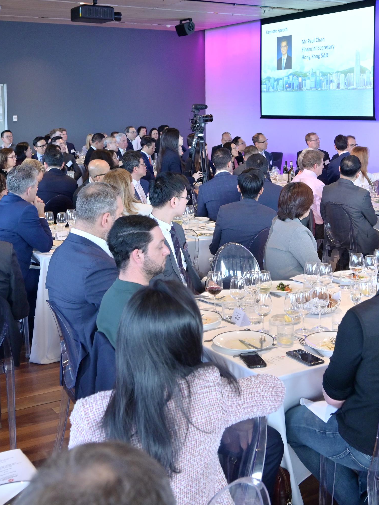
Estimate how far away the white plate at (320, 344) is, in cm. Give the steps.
Edges: (304, 340), (335, 340)
True span across the line of sight ≈ 14.4 cm
Span in pixels = 335 − 304 = 31 px
Focal length ≈ 730 px
Depth = focal length × true span / span in pixels = 730 × 14.4 / 31 = 339.1 cm
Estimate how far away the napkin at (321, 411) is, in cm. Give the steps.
Edges: (301, 397), (329, 418)
True span across the line of sight ≈ 14.3 cm
Span in pixels = √((329 − 301)² + (418 − 397)²) = 35 px
Depth = focal length × true span / span in pixels = 730 × 14.3 / 35 = 298.3 cm
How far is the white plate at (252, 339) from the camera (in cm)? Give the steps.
Edges: (213, 348), (273, 338)
True span across the line of sight ≈ 28.4 cm
Span in pixels = √((273 − 213)² + (348 − 338)²) = 61 px
Depth = focal length × true span / span in pixels = 730 × 28.4 / 61 = 339.9 cm
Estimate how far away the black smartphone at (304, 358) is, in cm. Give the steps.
Edges: (286, 352), (324, 362)
True span across the line of sight ≈ 17.4 cm
Span in pixels = √((324 − 286)² + (362 − 352)²) = 39 px
Depth = focal length × true span / span in pixels = 730 × 17.4 / 39 = 325.7 cm
